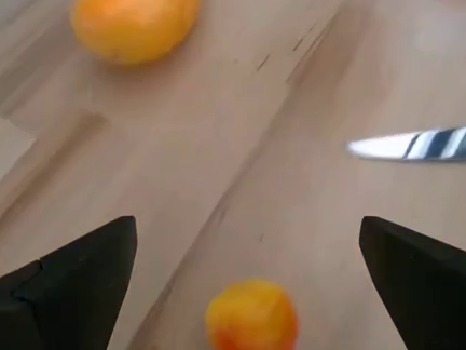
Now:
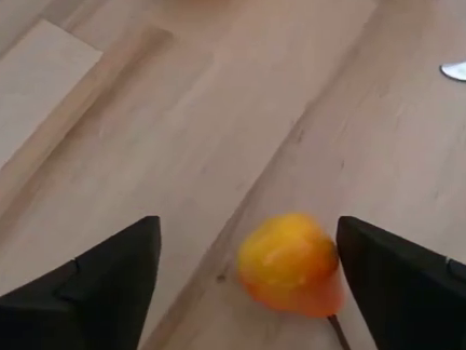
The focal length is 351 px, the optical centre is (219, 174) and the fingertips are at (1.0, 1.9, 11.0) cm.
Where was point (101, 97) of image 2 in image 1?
[35, 181]
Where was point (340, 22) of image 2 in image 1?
[256, 105]
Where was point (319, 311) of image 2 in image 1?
out of view
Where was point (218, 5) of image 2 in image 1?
[147, 89]
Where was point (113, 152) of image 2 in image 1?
[45, 236]
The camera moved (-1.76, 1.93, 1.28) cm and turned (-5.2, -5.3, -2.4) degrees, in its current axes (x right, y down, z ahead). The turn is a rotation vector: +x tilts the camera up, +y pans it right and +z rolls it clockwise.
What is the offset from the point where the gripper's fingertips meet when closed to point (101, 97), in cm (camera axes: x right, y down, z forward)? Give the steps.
Same point in image 1: (35, 181)
Lens distortion: small
With the camera's turn undone = (35, 181) rotated by (5.2, 5.3, 2.4) degrees = (75, 143)
Parallax in y = 143 - 97 = 46 px
Pixels from centre = 143 - 174 = -31 px
Depth = (focal length * move down - pixels from centre * move ahead) / parallax = (351 * 1.93 - (-31) * 1.28) / 46 = (677.43 - (-39.68)) / 46 = 717.11 / 46 = 15.6 cm
Right of the camera = (x - centre x) * depth / focal length = (101 - 219) * 15.6 / 351 = -5.2 cm
Down from the camera = (y - centre y) * depth / focal length = (97 - 174) * 15.6 / 351 = -3.4 cm
From the fingertips = (right, down, depth) - fingertips = (-5.2, -3.4, 15.6) - (1.0, 1.9, 11.0) = (-6.2, -5.3, 4.6) cm
Is that point where the fingertips would close? no
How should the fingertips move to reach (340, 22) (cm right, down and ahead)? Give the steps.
Same point in image 1: (256, 105)
Lens distortion: small
With the camera's turn undone = (256, 105) rotated by (5.2, 5.3, 2.4) degrees = (294, 72)
Parallax in y = 72 - 22 = 50 px
Pixels from centre = 72 - 174 = -102 px
Depth = (focal length * move down - pixels from centre * move ahead) / parallax = (351 * 1.93 - (-102) * 1.28) / 50 = (677.43 - (-130.56)) / 50 = 807.99 / 50 = 16.2 cm
Right of the camera = (x - centre x) * depth / focal length = (340 - 219) * 16.2 / 351 = 5.6 cm
Down from the camera = (y - centre y) * depth / focal length = (22 - 174) * 16.2 / 351 = -7.0 cm
From the fingertips = (right, down, depth) - fingertips = (5.6, -7.0, 16.2) - (1.0, 1.9, 11.0) = (4.6, -8.9, 5.2) cm
Is that point where the fingertips would close? no
